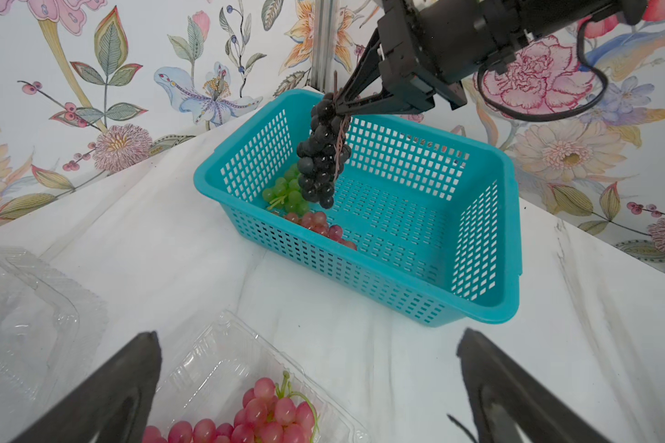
- TCP centering move for the container seen at column 230, row 357: Left: 8.3 cm and down: 21.3 cm.
- gripper advance to level with the container seen at column 230, row 357: 14.3 cm.
- finger-to-teal basket seen at column 426, row 206 gap: 43.1 cm.
